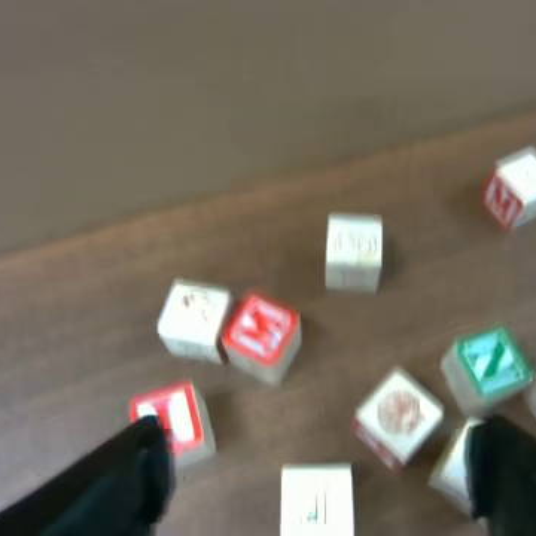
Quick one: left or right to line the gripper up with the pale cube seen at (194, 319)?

left

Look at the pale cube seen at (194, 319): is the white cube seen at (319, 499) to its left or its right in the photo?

right

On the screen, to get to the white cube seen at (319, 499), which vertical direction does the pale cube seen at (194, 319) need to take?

down

